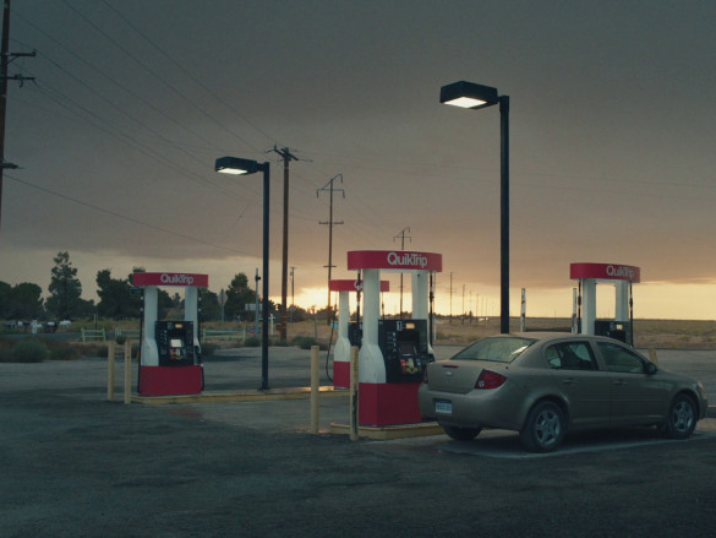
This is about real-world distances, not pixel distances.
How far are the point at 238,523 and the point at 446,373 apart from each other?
16.5 ft

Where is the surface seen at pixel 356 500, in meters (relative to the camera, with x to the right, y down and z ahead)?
(-0.01, 2.21, 8.10)

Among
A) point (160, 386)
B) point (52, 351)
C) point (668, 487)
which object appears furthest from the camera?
point (52, 351)

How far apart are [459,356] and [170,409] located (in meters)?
7.57

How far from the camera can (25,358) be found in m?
37.3

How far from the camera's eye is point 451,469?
32.4ft

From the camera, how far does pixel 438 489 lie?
28.2ft

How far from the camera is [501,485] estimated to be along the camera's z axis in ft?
28.7

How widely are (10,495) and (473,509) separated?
466 centimetres

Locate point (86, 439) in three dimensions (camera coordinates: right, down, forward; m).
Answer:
(-4.08, 2.56, 12.96)

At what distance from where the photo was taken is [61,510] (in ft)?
26.0

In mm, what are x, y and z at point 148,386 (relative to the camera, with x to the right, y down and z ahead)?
(-4708, 2650, 19353)

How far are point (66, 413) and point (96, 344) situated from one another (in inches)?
1360

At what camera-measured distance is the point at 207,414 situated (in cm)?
1665

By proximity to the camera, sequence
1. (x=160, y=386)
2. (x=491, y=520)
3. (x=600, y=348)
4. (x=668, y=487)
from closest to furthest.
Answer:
(x=491, y=520), (x=668, y=487), (x=600, y=348), (x=160, y=386)

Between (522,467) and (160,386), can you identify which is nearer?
(522,467)

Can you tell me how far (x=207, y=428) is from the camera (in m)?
14.4

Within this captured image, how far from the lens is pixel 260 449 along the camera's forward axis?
11777mm

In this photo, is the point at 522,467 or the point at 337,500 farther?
the point at 522,467

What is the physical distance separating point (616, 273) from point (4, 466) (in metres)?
11.5

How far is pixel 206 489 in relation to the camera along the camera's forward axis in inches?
348

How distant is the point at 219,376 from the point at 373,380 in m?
15.1
